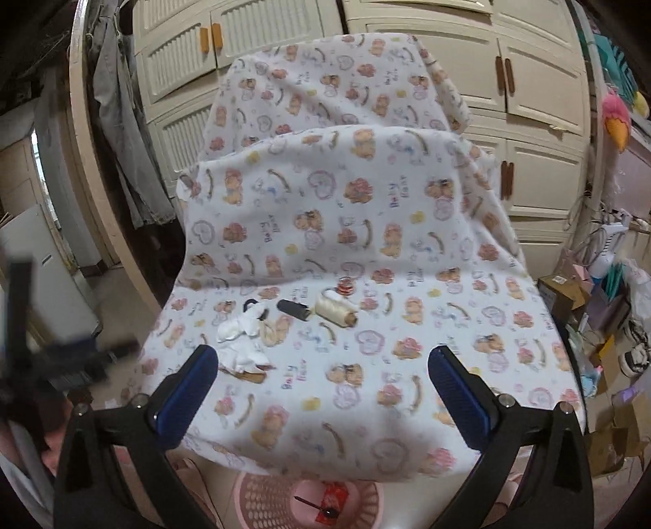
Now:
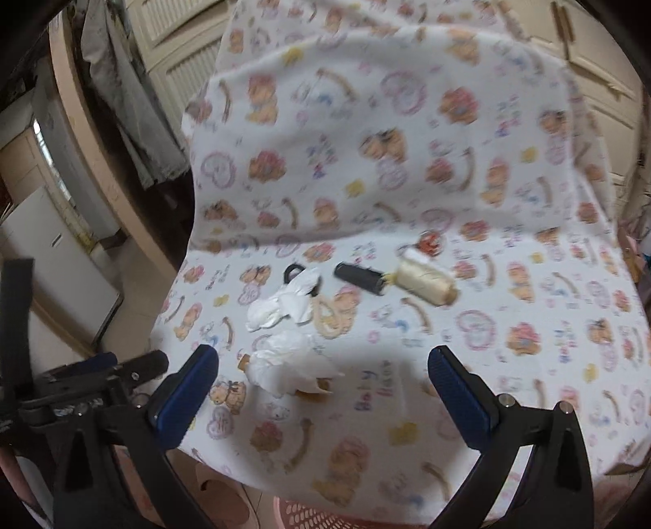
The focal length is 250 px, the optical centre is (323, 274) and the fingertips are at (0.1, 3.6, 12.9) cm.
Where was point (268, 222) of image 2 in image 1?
[235, 270]
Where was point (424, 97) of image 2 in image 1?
[334, 187]
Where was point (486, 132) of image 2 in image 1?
[379, 206]
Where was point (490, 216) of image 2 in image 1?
[392, 265]
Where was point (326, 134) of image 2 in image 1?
[272, 214]
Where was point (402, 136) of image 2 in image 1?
[320, 215]
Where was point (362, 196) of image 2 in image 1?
[296, 254]
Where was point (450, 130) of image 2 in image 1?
[352, 208]
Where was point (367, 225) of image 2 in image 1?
[303, 274]
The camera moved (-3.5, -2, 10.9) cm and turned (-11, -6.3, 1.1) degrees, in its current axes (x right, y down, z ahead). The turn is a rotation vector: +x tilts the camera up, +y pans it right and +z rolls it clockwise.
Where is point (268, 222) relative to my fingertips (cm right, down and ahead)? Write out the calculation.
Match in image 1: (235, 270)
Lens distortion: small
Without the rotation = (235, 270) rotated by (11, 6.3, -1.1) degrees = (263, 224)
Shift in x = 263 − 268 = -5 px, too small to triangulate
Estimated depth ≈ 24.5 cm
Right of the camera ≈ -5.6 cm
Down from the camera ≈ -5.3 cm
Offset = (right, down, depth) − fingertips = (-5.6, -5.3, 24.5) − (0.1, 3.6, 12.9) = (-5.7, -8.9, 11.6) cm
If I closed now, would that point be between the fingertips? no
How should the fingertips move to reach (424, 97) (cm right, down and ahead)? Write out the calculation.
Match in image 1: (334, 187)
Lens distortion: too large to triangulate
Estimated depth ≈ 14.0 cm
Right of the camera ≈ 7.5 cm
Down from the camera ≈ -13.2 cm
Offset = (right, down, depth) − fingertips = (7.5, -13.2, 14.0) − (0.1, 3.6, 12.9) = (7.4, -16.8, 1.1) cm
If I closed now, would that point be between the fingertips? no
